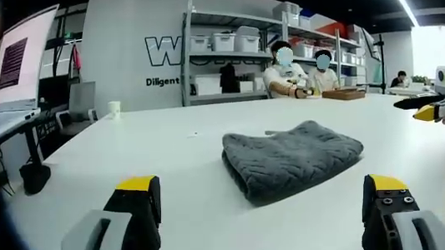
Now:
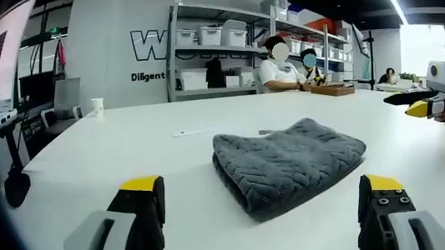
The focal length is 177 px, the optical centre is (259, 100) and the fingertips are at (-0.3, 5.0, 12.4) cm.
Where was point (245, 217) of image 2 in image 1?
[245, 202]
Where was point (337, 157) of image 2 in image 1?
[332, 154]
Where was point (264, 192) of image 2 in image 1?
[261, 179]
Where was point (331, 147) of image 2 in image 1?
[328, 146]
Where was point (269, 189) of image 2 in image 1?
[266, 177]
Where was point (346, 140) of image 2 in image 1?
[343, 140]
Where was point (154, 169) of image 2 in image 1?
[165, 165]
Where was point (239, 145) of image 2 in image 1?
[245, 143]
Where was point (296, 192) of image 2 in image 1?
[291, 181]
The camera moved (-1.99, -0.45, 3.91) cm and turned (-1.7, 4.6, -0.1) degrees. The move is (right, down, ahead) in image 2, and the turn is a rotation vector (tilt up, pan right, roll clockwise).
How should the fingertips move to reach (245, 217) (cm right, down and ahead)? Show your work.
Match in image 1: (245, 202)
Lens distortion: too large to triangulate
Depth by eye ≈ 17.3 cm
Right of the camera ≈ -1.7 cm
Down from the camera ≈ 13.6 cm
From the fingertips = (right, down, depth) - fingertips = (-1.7, 13.6, 17.3) - (-0.3, 5.0, 12.4) = (-1.4, 8.6, 4.9) cm
Between the fingers? no
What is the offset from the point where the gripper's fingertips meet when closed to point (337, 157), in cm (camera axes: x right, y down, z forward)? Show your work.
Match in image 1: (332, 154)
Lens distortion: too large to triangulate
Depth by eye ≈ 25.2 cm
Right of the camera ≈ 12.4 cm
Down from the camera ≈ 9.0 cm
From the fingertips = (right, down, depth) - fingertips = (12.4, 9.0, 25.2) - (-0.3, 5.0, 12.4) = (12.7, 4.0, 12.8) cm
Between the fingers? no
